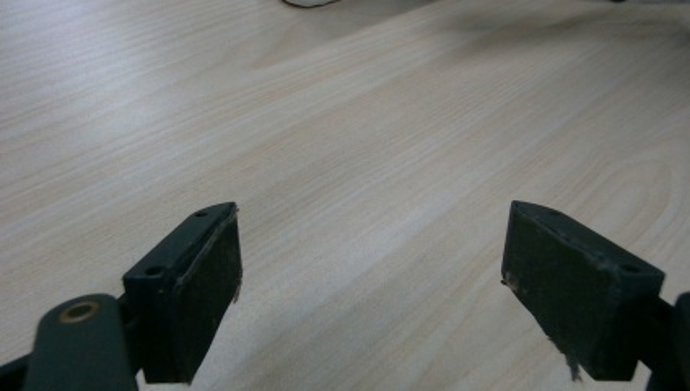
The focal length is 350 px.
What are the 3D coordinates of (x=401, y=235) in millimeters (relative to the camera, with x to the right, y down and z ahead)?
(24, 17, 149)

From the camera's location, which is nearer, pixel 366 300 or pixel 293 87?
pixel 366 300

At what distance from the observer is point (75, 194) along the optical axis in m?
0.148

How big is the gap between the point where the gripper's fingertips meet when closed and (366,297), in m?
0.037

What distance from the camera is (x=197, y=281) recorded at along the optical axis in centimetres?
7.2

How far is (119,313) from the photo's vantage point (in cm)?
6.2

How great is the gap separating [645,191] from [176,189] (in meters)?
0.221

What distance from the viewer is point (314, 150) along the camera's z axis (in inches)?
6.74

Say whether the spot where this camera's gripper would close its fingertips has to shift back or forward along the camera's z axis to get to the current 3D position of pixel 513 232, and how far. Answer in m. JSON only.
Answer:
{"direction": "back", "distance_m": 0.023}

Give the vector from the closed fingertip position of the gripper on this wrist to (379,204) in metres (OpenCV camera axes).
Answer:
(0.006, -0.004, 0.043)

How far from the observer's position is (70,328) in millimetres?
57

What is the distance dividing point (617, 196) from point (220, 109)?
20.1 cm

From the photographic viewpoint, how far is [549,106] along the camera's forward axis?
202 mm

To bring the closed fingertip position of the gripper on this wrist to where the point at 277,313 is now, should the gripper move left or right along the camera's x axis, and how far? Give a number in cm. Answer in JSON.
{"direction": "left", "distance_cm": 3.4}

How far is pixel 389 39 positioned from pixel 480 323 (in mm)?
178

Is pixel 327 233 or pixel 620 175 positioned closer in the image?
pixel 327 233

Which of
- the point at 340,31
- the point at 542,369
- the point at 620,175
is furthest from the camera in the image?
the point at 340,31

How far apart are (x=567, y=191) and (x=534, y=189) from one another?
1.6 centimetres

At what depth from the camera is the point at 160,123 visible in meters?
0.174

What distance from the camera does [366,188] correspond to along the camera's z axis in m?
0.161

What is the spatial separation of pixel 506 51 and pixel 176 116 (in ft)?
0.674

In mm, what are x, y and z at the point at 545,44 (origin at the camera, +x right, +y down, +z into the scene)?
(136, -102, 237)

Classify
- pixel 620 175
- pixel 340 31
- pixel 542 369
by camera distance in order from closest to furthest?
1. pixel 542 369
2. pixel 620 175
3. pixel 340 31

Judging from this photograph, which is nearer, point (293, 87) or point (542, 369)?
point (542, 369)

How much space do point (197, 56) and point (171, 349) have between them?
18.6cm

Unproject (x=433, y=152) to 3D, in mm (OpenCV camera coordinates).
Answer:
(44, -22, 176)

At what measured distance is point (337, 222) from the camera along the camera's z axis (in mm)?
150
